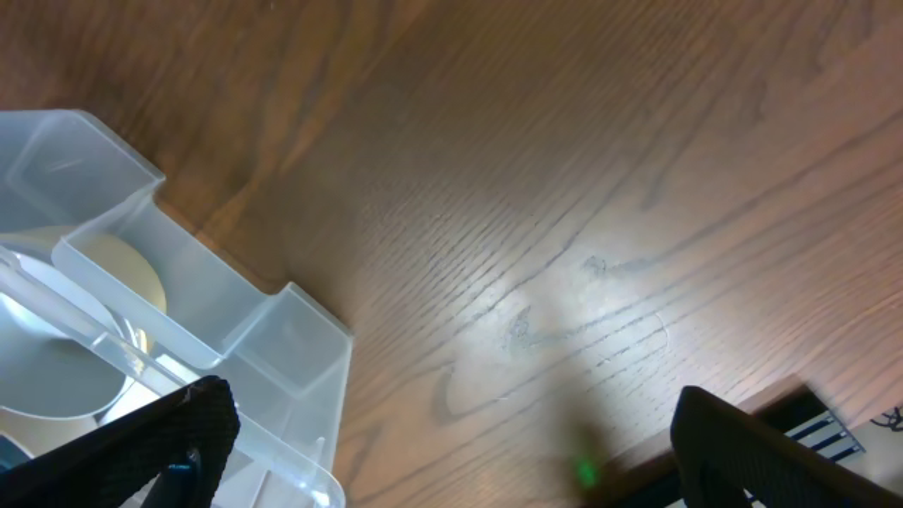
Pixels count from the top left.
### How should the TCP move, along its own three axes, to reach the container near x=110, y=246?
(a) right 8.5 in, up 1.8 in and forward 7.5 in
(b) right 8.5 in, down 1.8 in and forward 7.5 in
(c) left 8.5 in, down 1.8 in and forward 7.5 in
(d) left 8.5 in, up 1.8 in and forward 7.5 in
c

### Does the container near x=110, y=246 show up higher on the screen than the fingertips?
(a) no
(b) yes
b

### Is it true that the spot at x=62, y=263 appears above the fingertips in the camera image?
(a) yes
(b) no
a

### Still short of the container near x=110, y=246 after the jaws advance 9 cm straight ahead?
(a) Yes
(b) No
a

